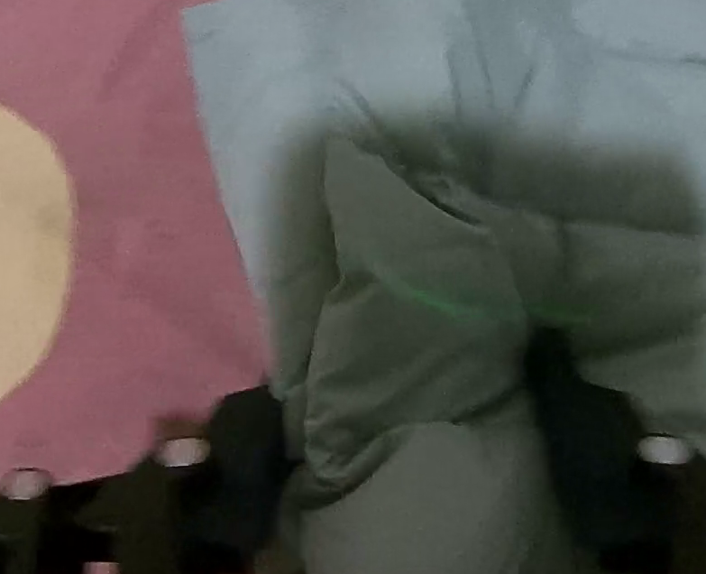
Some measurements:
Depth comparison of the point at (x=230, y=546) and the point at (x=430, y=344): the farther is the point at (x=430, y=344).
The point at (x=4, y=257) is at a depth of 12.0 centimeters.
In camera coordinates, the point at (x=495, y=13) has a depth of 13.9 centimeters.
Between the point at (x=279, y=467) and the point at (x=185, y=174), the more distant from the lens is the point at (x=185, y=174).
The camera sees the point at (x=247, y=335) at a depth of 12.3 centimeters.
